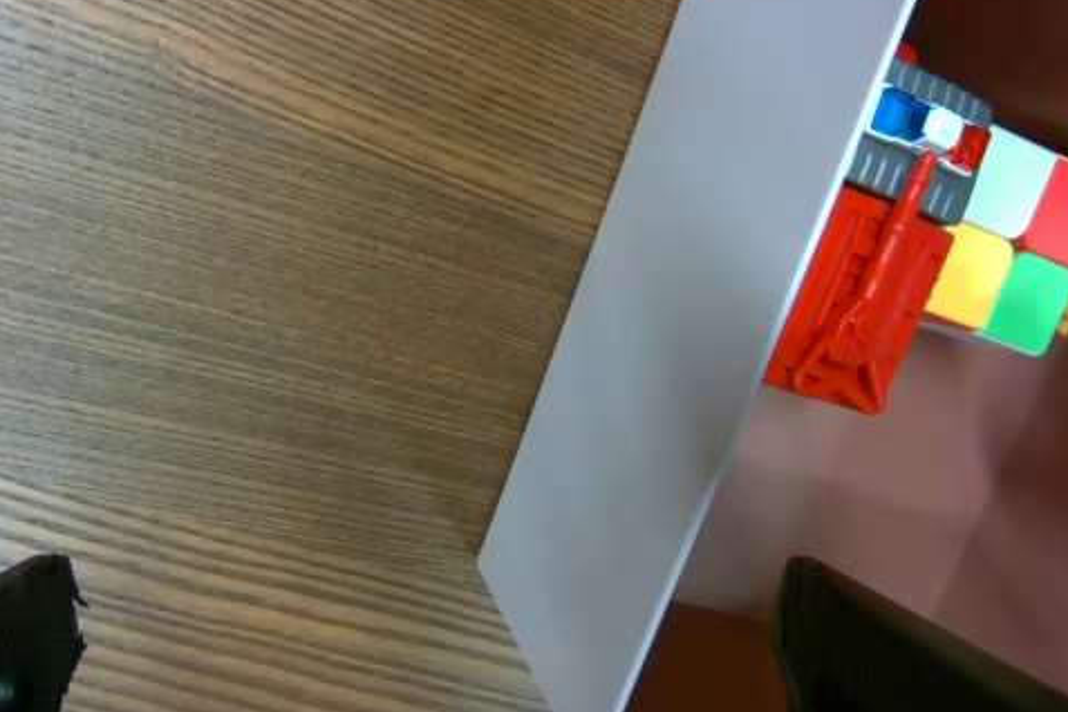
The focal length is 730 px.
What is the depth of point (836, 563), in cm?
26.6
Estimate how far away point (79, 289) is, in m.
0.199
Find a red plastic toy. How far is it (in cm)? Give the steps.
Position in the image: (883, 251)
Endpoints: (820, 399), (920, 157)
Size in pixels = sqrt((920 - 820)^2 + (399 - 157)^2) = 262 px
Real size ≈ 5.6 cm
Depth = focal length * real size / size in pixels = 730 * 5.6 / 262 = 15.6 cm
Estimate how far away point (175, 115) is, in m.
0.194
